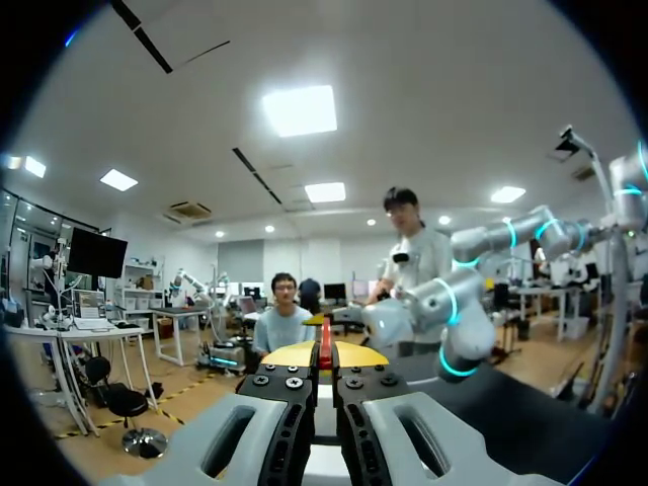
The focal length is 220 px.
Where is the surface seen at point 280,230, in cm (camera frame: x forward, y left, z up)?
(502.6, 113.9, 48.1)

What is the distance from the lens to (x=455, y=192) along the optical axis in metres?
3.372

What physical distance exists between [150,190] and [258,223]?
2413mm

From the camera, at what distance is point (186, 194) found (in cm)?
292.4

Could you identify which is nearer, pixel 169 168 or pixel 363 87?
pixel 363 87

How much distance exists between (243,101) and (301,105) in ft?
1.728

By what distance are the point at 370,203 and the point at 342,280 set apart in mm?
2114

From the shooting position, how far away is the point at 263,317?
5.066 ft

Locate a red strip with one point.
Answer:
[325, 336]

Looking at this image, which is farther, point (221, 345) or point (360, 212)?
point (360, 212)

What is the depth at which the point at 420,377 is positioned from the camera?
0.597m

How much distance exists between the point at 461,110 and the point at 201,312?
4058 mm

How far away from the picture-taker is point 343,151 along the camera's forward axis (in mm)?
2339

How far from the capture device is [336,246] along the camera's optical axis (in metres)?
5.347

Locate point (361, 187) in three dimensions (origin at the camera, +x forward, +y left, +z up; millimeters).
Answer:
(3304, -530, 1002)

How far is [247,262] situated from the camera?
5.374 metres

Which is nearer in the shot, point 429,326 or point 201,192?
point 429,326

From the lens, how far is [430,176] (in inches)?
112.77
